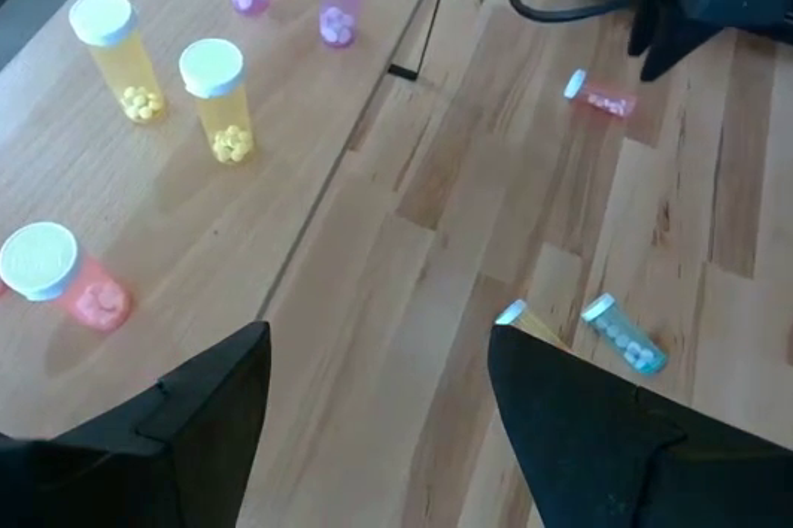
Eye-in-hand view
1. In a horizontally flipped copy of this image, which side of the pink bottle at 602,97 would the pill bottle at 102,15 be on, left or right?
Right.
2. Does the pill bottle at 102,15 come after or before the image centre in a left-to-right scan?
Before.
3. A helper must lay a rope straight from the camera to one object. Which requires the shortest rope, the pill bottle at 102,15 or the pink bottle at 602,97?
The pill bottle.
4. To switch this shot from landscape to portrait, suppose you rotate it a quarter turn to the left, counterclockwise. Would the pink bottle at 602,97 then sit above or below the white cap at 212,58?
Above.
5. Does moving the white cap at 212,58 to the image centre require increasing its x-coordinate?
Yes.
